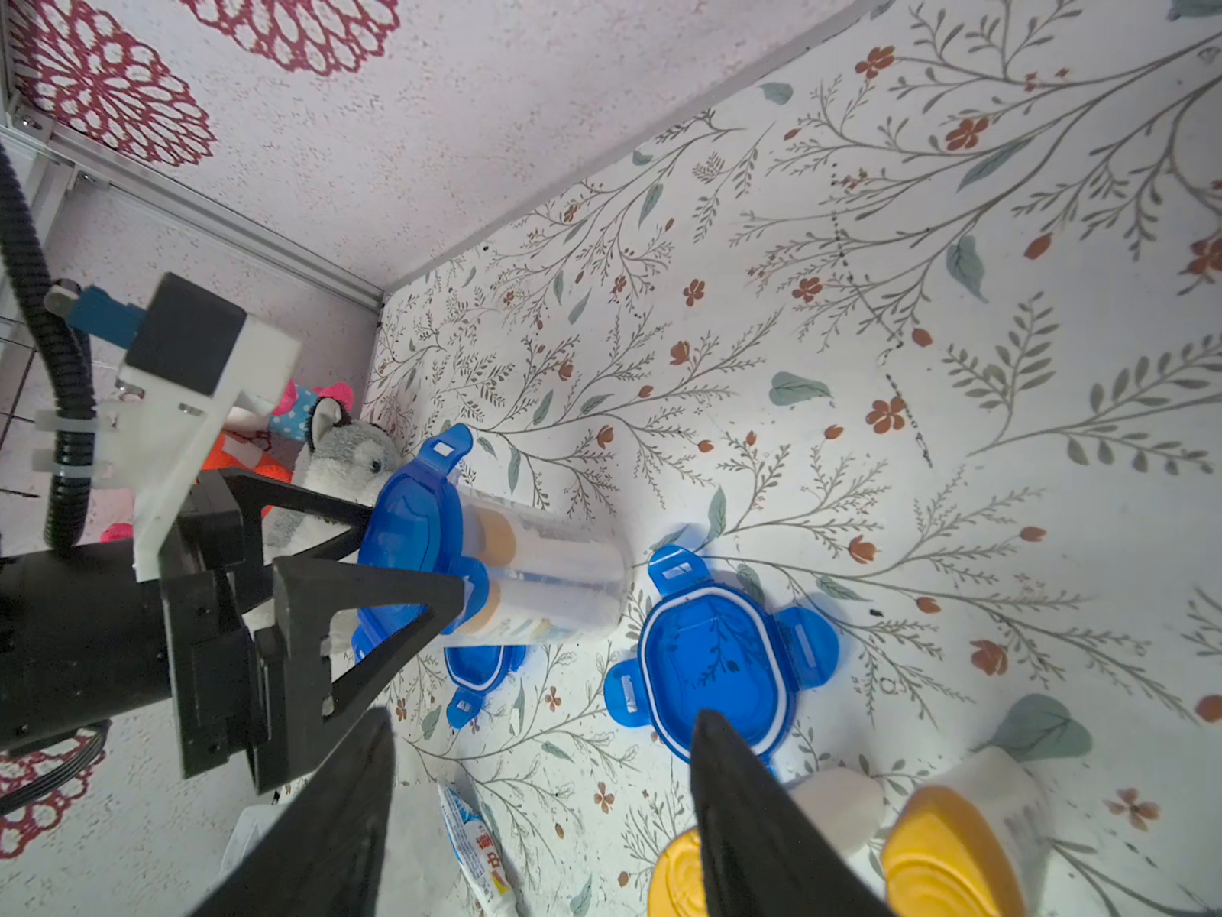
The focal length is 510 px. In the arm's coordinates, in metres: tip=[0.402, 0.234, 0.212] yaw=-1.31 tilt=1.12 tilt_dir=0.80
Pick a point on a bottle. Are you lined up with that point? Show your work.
Bottle: pixel (968, 848)
Where the gripper would land if lowered vertically: (881, 720)
Gap right in the picture: about 0.044 m
Gap up in the picture: about -0.020 m
Picture right, in the arm's axes = (cos(yaw), sin(yaw)) = (cos(-1.31), sin(-1.31)) = (0.258, -0.966)
Picture up, in the arm's axes = (-sin(yaw), cos(yaw)) = (0.966, 0.258)
Move = gap right * picture right + gap up * picture up = 0.044 * (0.258, -0.966) + (-0.020) * (0.966, 0.258) = (-0.008, -0.048) m
Goal = tip + move = (0.402, 0.234) + (-0.008, -0.048) = (0.394, 0.186) m
Length of the move = sqrt((-0.008)^2 + (-0.048)^2) = 0.049 m
Lined up (within 0.02 m)? 0.049 >= 0.02, so no
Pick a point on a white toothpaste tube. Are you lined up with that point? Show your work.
White toothpaste tube: pixel (473, 845)
Where the gripper would land if lowered vertically: (881, 720)
Gap right in the picture: about -0.262 m
Gap up in the picture: about -0.080 m
Picture right, in the arm's axes = (cos(yaw), sin(yaw)) = (cos(-1.31), sin(-1.31)) = (0.258, -0.966)
Picture up, in the arm's axes = (-sin(yaw), cos(yaw)) = (0.966, 0.258)
Move = gap right * picture right + gap up * picture up = -0.262 * (0.258, -0.966) + (-0.080) * (0.966, 0.258) = (-0.145, 0.232) m
Goal = tip + move = (0.402, 0.234) + (-0.145, 0.232) = (0.257, 0.466) m
Length of the move = sqrt((-0.145)^2 + 0.232^2) = 0.274 m
Lined up (within 0.02 m)? 0.274 >= 0.02, so no
